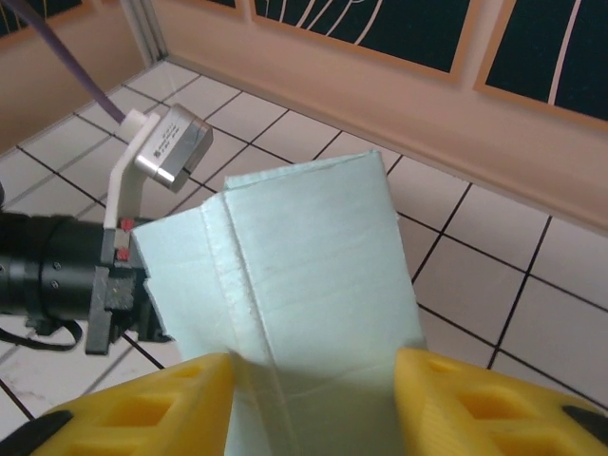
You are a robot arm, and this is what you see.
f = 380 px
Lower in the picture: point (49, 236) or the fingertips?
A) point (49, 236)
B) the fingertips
B)
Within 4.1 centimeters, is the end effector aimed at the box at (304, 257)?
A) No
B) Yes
B)
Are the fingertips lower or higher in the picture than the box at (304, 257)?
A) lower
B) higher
A)
